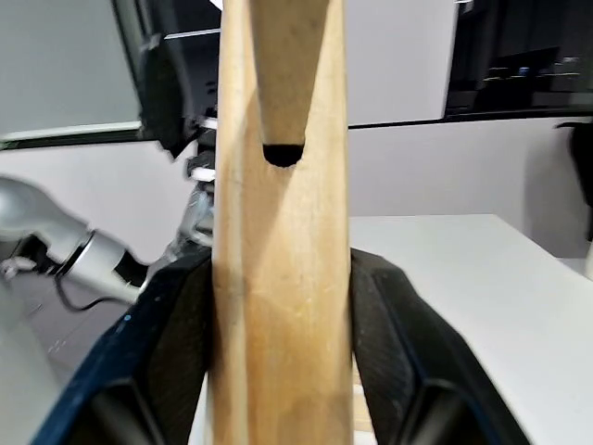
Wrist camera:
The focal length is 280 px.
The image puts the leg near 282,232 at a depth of 79 mm.
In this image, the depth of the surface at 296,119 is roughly 66 mm.
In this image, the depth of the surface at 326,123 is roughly 82 mm.
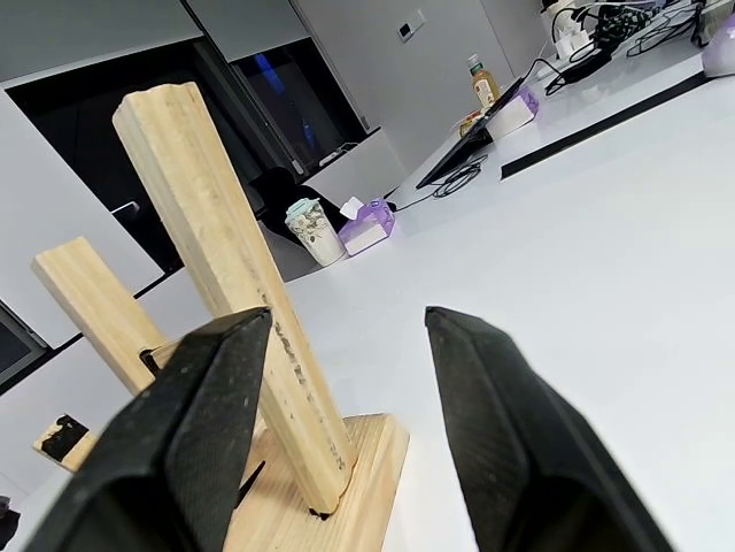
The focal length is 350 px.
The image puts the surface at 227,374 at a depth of 74 mm.
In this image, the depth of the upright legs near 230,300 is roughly 158 mm.
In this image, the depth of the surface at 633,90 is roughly 549 mm.
